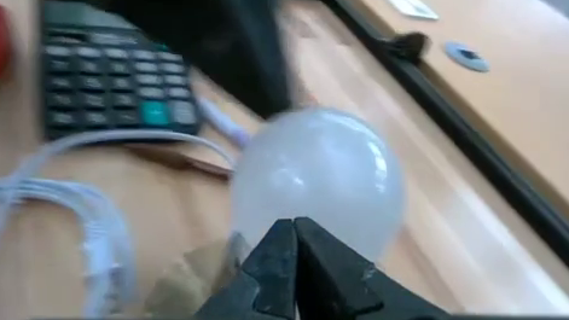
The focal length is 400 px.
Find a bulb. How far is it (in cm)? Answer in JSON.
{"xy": [317, 173], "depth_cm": 12.9}
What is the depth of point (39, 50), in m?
0.303
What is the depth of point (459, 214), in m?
0.350
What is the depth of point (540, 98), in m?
0.573
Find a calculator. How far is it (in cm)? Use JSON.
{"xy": [112, 74], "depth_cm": 31.1}
